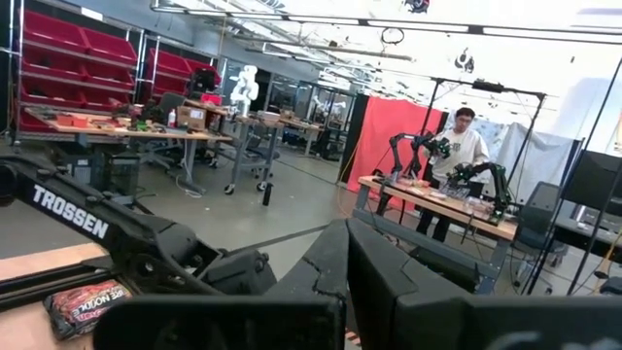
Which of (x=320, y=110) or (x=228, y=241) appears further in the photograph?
(x=320, y=110)

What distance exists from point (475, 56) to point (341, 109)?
7.422 feet

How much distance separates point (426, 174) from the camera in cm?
317.4

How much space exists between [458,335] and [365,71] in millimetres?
5829

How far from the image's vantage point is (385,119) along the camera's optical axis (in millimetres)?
4964

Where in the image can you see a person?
(462,151)

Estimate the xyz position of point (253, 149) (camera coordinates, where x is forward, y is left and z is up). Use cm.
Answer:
(457.5, 86.3, 40.7)

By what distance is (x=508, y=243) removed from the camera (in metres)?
2.15

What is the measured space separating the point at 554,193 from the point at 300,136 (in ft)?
14.22

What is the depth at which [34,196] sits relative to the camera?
1.101 ft

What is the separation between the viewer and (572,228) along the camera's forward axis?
2226 mm

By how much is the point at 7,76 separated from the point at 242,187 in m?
2.60

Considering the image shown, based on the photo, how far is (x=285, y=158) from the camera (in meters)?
6.16

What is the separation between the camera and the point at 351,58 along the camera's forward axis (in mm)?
5411

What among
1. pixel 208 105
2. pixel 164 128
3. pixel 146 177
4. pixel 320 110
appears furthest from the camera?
pixel 320 110

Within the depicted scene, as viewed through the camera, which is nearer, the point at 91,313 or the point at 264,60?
the point at 91,313

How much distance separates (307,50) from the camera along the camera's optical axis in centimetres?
539.3

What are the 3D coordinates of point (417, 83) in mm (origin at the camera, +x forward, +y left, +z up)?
(5165, -1727, 1550)
